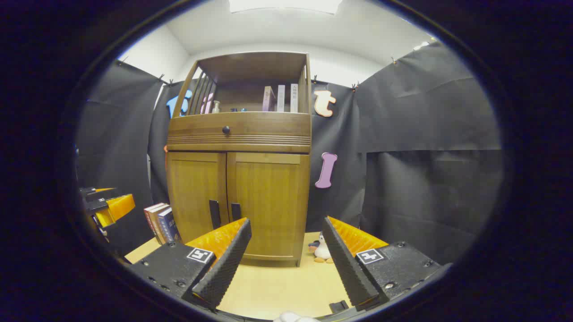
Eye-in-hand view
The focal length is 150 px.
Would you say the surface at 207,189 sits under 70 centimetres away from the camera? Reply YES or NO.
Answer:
YES
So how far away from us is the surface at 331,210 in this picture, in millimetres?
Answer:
1048 millimetres
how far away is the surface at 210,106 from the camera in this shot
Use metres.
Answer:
0.727 metres
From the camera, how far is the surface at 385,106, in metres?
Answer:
0.675 metres
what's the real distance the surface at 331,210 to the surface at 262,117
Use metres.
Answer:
0.951 metres
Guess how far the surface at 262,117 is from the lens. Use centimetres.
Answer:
44.0 centimetres
